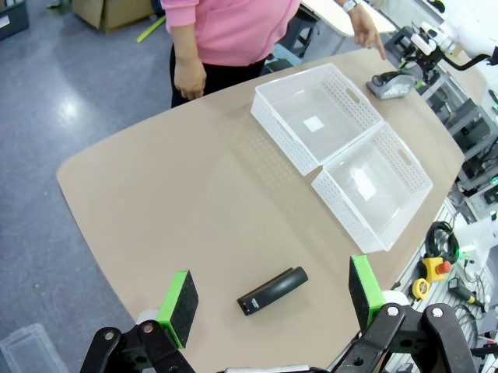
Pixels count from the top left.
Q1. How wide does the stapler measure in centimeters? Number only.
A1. 3.4

